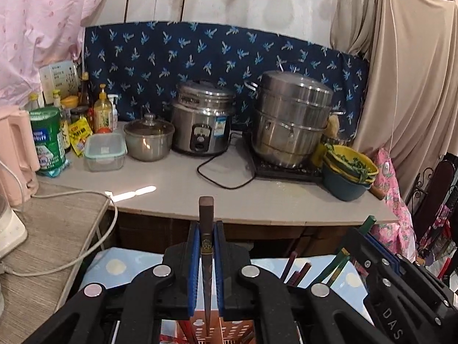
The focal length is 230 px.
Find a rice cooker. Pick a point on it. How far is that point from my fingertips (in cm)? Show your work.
Where the fingertips would meet: at (206, 226), depth ≈ 13.1 cm
Rice cooker: at (202, 113), depth ≈ 78.1 cm
Ahead = object depth - fingertip depth = 78.1 - 13.1 = 65.0 cm
Right of the fingertips ≈ -1.4 cm
Down from the fingertips ≈ -22.8 cm
Total distance = √(ahead² + right² + down²) = √(65.0² + (-1.4)² + (-22.8)²) = 68.9 cm
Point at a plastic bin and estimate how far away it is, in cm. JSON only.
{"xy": [105, 151], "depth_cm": 69.4}
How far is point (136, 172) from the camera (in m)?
0.732
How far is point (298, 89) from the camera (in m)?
0.651
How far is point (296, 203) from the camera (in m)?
0.696
